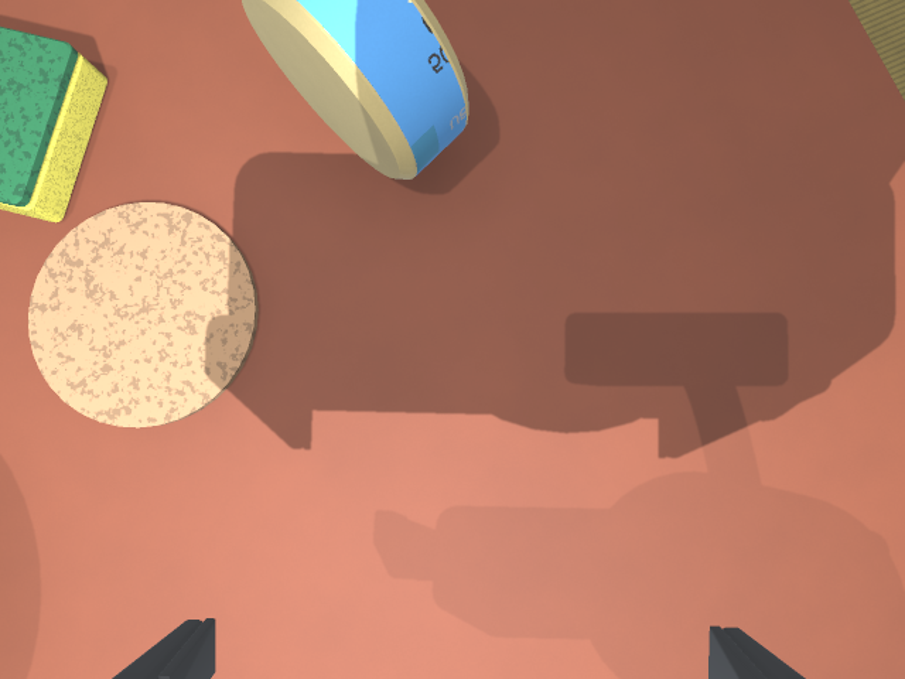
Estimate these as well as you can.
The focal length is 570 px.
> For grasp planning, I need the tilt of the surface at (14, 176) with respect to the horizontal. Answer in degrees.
0
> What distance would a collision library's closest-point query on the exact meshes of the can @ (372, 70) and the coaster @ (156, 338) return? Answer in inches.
2.5
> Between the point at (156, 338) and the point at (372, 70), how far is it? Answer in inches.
5.6
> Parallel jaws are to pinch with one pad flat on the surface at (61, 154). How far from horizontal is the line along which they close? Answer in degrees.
0
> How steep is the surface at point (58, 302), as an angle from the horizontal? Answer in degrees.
0
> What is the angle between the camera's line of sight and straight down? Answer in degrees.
6
